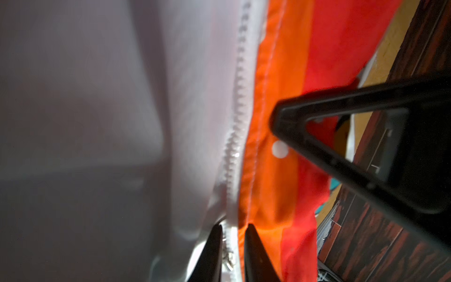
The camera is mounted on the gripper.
wrist frame vert delta from the gripper axis to the unjoined white zipper teeth ... Up: 10 cm
